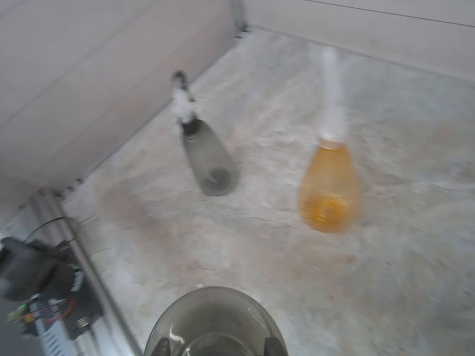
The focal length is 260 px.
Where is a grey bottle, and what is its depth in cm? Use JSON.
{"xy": [209, 158], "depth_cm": 44.5}
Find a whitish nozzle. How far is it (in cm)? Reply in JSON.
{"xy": [332, 131], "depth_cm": 29.5}
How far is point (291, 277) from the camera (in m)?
0.400
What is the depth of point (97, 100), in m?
0.668
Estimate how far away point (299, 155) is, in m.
0.507
